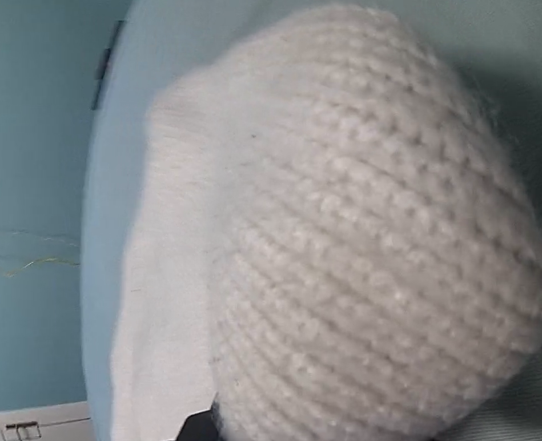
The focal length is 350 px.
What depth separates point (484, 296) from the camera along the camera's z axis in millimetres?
62

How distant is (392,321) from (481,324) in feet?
0.066

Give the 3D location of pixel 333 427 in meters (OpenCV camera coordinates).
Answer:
(0.014, 0.048, 0.072)

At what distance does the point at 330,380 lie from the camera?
2.85 inches

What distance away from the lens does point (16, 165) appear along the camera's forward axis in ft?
4.491

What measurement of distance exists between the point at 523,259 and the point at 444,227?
0.067 feet

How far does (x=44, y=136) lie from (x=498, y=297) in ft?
5.985

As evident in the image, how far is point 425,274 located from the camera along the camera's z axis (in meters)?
0.067

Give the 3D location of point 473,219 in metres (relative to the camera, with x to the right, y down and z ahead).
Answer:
(0.041, -0.002, 0.064)

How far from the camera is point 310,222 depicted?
0.255 feet

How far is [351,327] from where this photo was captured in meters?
0.072

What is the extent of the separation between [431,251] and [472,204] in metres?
0.013

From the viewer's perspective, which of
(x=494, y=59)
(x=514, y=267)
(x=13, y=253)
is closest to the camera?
(x=514, y=267)

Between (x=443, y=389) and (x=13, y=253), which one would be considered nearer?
(x=443, y=389)

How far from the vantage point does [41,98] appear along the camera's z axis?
4.441 feet

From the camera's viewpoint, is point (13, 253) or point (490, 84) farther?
point (13, 253)

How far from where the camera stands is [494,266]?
0.204 ft

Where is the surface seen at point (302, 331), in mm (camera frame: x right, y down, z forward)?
(7, 25, 76)

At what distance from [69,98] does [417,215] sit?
5.901ft

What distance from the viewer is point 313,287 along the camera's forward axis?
0.075 meters

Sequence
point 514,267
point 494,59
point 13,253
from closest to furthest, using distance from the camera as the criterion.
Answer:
point 514,267, point 494,59, point 13,253

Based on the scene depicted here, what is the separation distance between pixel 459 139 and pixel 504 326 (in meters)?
0.042

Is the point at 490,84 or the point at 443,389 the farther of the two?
the point at 490,84
